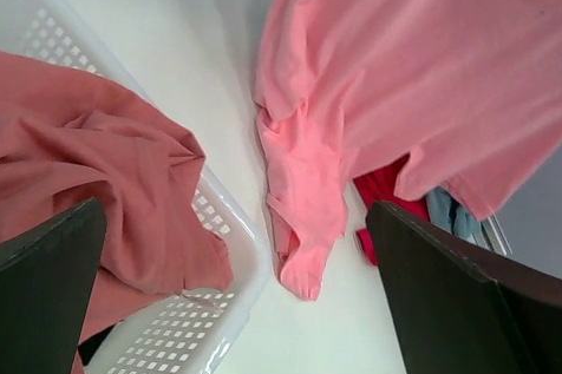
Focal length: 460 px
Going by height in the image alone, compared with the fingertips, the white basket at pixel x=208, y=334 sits lower.
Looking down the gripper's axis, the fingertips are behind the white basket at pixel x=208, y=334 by 0.031m.
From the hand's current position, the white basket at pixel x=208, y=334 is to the left.
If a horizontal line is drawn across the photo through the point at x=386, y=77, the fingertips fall below it.
